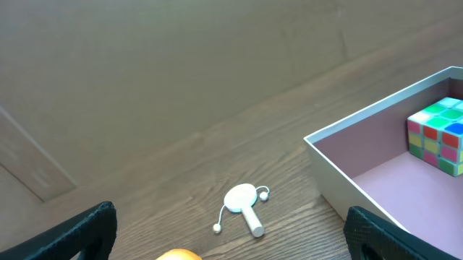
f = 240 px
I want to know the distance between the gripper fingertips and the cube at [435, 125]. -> ~26.7 cm
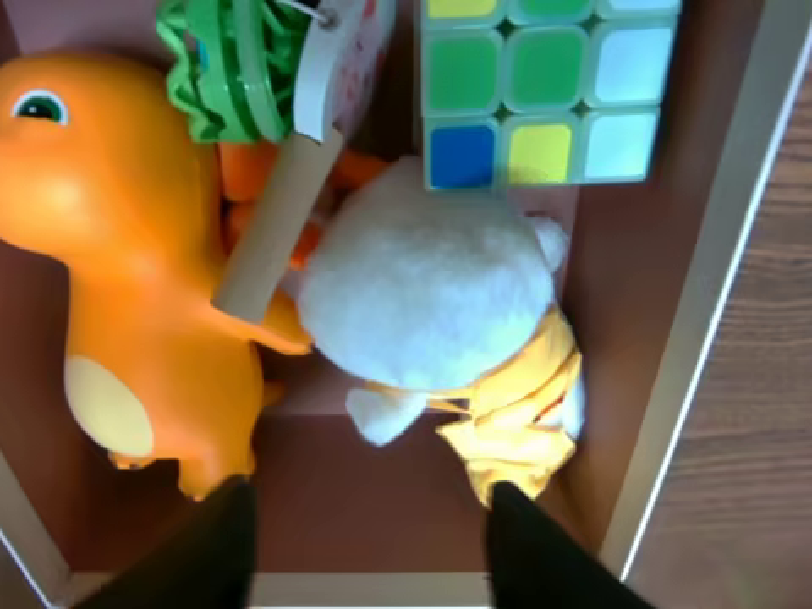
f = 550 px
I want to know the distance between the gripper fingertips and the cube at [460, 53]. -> ~10.0 cm
